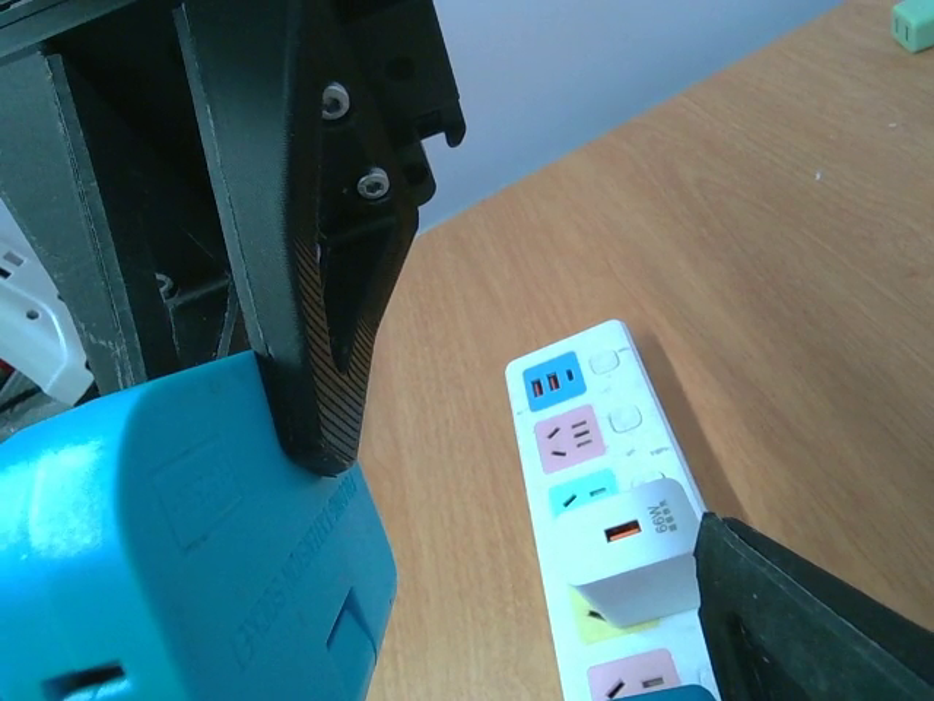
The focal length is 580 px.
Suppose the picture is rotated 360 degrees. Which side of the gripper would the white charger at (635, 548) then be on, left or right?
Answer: right
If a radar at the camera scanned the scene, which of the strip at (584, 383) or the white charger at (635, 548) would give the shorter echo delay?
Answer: the white charger
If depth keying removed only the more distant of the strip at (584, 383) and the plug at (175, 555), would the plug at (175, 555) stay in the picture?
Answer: yes
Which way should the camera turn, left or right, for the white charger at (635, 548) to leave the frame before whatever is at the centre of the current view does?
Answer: left
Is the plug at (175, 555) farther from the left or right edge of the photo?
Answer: right
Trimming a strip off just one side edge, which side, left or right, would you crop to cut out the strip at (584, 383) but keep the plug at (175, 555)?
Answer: right
